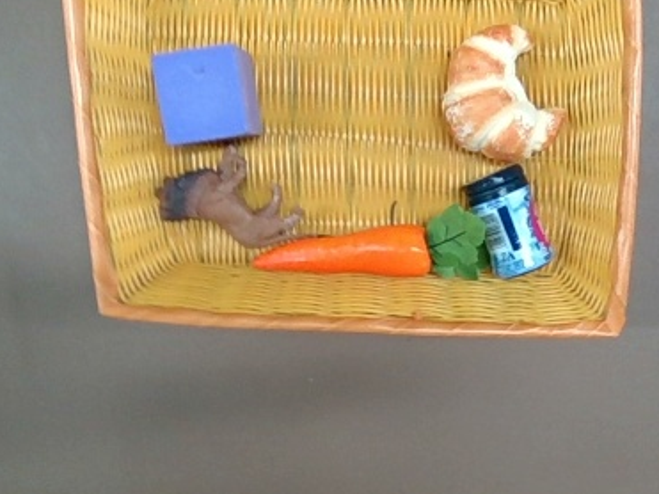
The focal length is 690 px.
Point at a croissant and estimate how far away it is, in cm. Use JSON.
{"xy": [496, 123], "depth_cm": 49.3}
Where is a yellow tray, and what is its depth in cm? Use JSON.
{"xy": [350, 4], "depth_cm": 52.0}
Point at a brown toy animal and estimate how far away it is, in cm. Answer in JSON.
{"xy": [205, 194], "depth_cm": 52.1}
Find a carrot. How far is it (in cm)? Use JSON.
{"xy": [389, 249], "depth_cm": 52.4}
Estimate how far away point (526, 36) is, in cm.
50.2
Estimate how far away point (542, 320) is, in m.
0.516
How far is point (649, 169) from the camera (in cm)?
54.3
